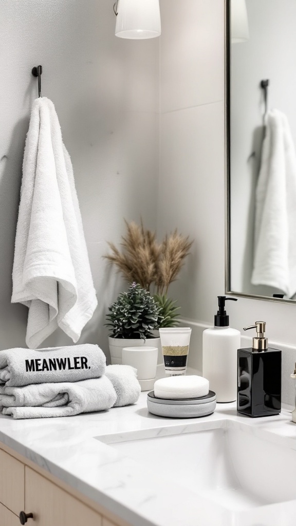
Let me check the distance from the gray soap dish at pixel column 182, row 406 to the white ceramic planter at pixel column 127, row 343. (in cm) Estimated: 28.8 cm.
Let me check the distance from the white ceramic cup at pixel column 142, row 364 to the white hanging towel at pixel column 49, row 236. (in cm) Estimated: 31.8 cm.
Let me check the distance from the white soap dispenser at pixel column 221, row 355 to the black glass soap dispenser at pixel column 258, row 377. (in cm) Estimated: 11.1 cm.
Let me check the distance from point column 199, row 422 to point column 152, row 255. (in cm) Estimated: 50.2 cm.
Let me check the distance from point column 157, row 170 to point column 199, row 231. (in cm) Estimated: 21.9 cm.
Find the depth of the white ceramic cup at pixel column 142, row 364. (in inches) The camera is 74.7 in from the white ceramic cup at pixel column 142, row 364.
